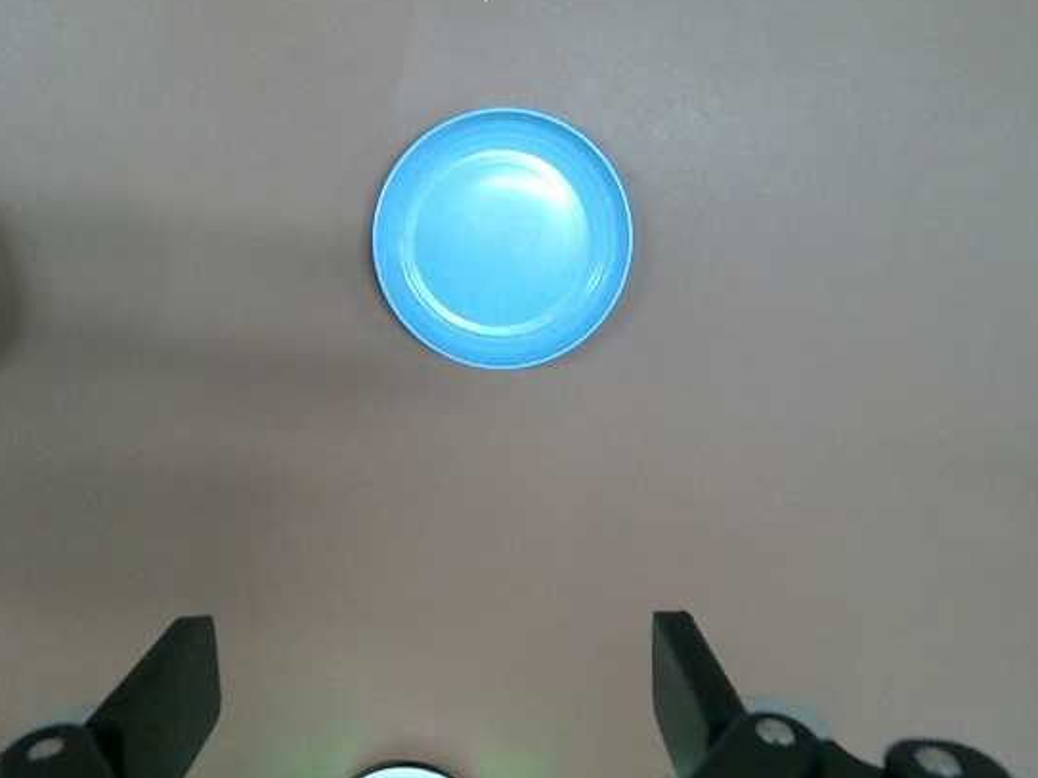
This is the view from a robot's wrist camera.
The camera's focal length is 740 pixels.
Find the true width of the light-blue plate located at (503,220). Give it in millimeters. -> 196 millimeters
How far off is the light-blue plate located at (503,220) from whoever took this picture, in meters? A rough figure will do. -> 0.57 meters
